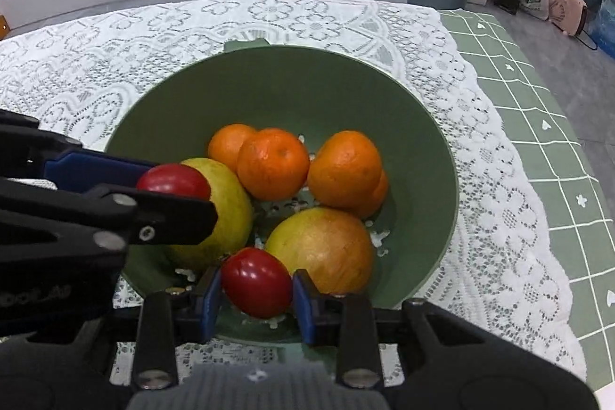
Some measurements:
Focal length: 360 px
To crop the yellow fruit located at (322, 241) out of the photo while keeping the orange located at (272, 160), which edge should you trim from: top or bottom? bottom
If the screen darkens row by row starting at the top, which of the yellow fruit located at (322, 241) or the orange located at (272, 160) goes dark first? the orange
